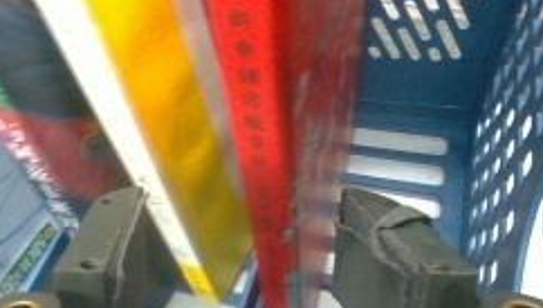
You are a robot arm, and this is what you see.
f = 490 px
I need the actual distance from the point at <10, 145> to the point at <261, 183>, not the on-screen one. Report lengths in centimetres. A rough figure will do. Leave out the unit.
9
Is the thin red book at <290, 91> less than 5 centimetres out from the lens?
No
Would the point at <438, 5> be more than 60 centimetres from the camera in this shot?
No
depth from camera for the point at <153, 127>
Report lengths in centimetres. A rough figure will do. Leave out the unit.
17
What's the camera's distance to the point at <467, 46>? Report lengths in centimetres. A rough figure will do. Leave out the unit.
29
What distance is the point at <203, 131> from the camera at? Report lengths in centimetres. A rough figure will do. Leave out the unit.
20
